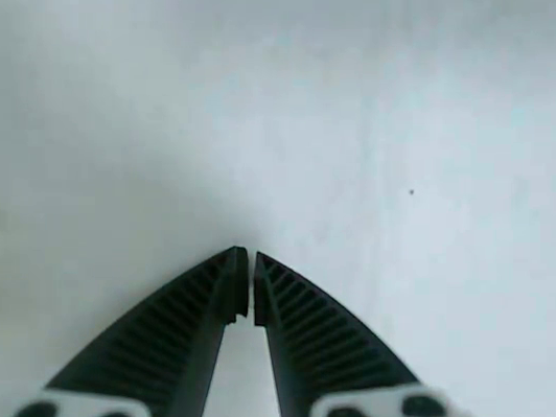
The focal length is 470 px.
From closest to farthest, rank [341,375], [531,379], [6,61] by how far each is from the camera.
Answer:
1. [341,375]
2. [6,61]
3. [531,379]

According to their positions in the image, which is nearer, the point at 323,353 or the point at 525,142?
the point at 323,353

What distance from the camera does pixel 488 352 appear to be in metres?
0.133

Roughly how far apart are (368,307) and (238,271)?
0.120 ft

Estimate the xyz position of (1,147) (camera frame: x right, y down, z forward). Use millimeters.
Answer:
(-65, -14, 111)

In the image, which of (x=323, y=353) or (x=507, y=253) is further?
(x=507, y=253)

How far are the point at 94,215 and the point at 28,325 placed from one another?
3.3 centimetres

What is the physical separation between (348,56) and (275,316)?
6.4 centimetres

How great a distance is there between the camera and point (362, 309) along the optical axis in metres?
0.126

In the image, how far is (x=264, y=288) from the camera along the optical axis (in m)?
0.110

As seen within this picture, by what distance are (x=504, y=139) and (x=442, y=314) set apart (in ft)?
0.160

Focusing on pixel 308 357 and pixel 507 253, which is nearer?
pixel 308 357

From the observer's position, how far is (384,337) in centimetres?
12.9

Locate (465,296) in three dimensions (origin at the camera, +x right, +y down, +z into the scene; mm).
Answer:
(51, 24, 129)

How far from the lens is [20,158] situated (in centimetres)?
11.2

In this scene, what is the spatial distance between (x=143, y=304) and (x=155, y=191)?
0.028 meters

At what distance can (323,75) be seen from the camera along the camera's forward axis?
114 millimetres

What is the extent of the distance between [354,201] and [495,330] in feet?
0.179

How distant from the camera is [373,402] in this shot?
0.254 ft

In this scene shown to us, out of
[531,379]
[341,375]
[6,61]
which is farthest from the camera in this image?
[531,379]

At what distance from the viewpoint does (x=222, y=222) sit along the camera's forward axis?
119 mm

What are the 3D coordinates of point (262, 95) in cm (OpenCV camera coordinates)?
(-0.4, -2.8, 11.4)

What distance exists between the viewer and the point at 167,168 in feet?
0.378
